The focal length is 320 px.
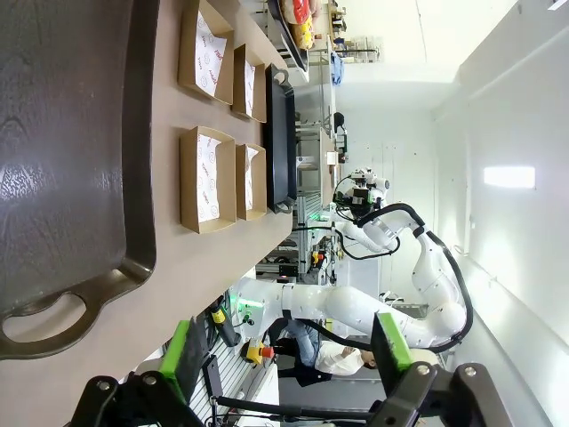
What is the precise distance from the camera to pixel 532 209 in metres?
2.195

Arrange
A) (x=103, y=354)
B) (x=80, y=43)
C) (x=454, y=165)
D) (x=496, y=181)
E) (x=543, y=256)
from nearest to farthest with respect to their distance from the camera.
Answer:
(x=80, y=43) → (x=103, y=354) → (x=543, y=256) → (x=496, y=181) → (x=454, y=165)

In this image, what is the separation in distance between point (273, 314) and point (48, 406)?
2.839 ft

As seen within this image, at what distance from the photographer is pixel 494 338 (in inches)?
104.74

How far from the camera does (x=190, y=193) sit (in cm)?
41.1

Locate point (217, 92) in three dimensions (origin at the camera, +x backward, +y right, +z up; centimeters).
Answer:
(-50.2, -11.2, 20.8)

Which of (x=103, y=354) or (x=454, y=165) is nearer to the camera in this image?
(x=103, y=354)

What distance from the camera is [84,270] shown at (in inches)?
9.64

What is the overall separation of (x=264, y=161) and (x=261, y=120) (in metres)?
0.095

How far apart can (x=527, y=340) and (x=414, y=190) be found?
3.023m

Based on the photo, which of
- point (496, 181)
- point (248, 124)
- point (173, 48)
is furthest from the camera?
point (496, 181)

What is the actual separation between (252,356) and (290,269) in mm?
1667

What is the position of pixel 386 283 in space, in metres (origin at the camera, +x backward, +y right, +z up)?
(-4.355, 1.446, -0.929)

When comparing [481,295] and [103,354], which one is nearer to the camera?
[103,354]

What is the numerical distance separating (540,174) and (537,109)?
557 millimetres

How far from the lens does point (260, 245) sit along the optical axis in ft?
2.513

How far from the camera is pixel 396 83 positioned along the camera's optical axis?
4016 millimetres

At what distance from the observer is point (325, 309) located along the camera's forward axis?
3.075ft

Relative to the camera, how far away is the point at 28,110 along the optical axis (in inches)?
6.96

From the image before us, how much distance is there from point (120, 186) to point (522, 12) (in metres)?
3.300

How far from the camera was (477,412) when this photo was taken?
7.0 centimetres

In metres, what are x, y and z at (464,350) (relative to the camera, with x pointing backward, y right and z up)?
(-3.362, 2.261, -1.670)

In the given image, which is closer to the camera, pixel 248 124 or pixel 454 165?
pixel 248 124
